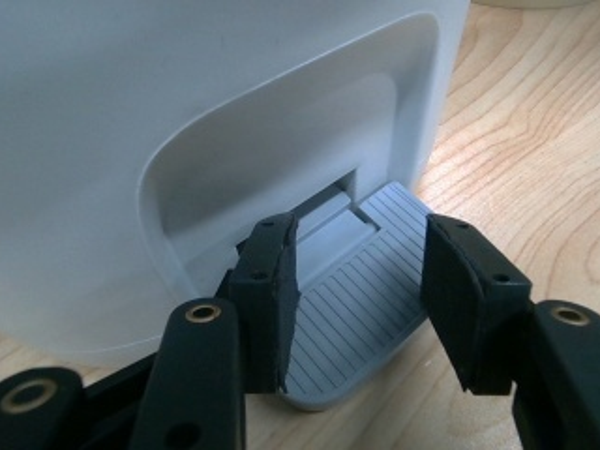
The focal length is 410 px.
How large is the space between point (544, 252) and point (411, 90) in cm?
7.1

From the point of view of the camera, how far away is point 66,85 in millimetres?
50

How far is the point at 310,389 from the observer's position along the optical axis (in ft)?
0.298

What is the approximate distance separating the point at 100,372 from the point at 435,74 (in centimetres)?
11.1

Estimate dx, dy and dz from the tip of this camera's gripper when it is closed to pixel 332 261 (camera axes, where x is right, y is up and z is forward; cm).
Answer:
(-0.7, -0.2, -1.0)

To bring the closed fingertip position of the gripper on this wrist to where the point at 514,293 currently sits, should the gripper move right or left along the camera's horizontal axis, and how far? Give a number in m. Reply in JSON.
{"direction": "right", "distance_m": 0.020}

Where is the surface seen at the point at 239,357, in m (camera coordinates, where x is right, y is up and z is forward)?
(-0.009, -0.019, 0.060)

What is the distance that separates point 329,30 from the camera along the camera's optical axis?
0.065 meters

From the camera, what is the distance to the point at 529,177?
0.149 metres

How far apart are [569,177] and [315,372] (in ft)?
0.406

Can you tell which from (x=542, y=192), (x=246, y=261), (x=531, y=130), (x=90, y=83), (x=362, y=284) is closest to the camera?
(x=90, y=83)

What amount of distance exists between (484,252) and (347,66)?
0.045 metres

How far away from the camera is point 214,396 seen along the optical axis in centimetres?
5.2

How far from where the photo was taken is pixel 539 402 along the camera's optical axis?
0.058m

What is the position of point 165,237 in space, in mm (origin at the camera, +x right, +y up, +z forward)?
(-26, -2, 80)

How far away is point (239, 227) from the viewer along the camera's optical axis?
87 millimetres

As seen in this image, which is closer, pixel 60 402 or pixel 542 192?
pixel 60 402

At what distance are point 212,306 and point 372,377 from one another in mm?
55

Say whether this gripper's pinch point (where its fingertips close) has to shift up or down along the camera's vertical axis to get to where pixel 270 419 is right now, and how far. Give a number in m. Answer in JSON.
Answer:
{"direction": "down", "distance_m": 0.042}

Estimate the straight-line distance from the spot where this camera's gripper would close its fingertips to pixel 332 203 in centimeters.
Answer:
1.5

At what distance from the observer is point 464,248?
7.8cm

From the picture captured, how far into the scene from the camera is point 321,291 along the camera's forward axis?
9.9 cm

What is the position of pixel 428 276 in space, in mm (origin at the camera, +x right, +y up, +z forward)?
(30, -12, 92)

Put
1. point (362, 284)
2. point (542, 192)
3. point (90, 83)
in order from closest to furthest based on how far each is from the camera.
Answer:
1. point (90, 83)
2. point (362, 284)
3. point (542, 192)

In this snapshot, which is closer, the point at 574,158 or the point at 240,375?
the point at 240,375

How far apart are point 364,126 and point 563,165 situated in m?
0.096

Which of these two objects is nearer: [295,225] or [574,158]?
[295,225]
